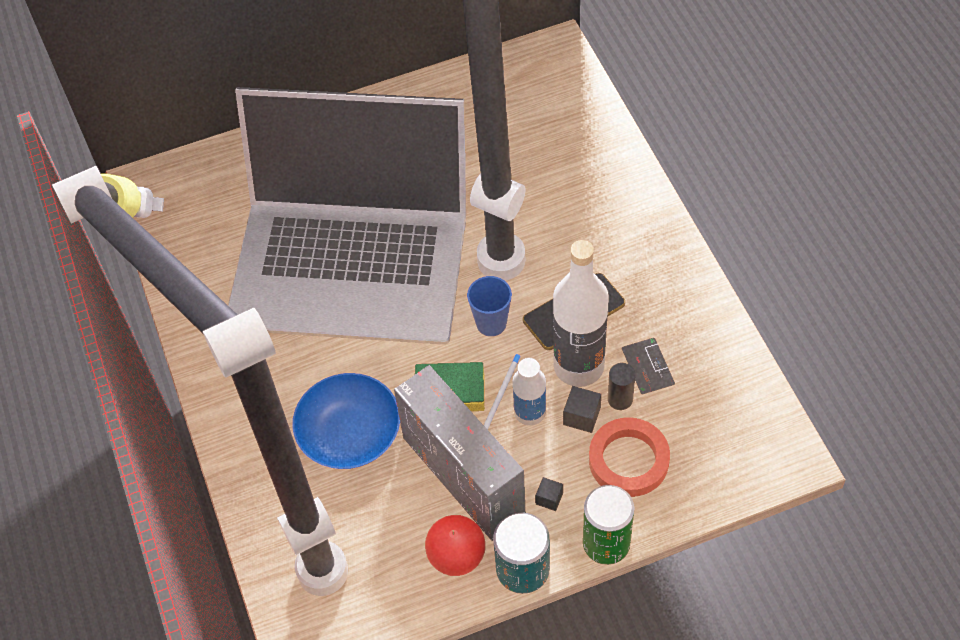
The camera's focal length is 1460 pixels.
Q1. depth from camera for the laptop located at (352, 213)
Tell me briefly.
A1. About 7.6 ft.

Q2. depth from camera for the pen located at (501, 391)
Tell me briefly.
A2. About 7.0 ft.

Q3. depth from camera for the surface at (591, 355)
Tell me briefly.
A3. About 6.8 ft.

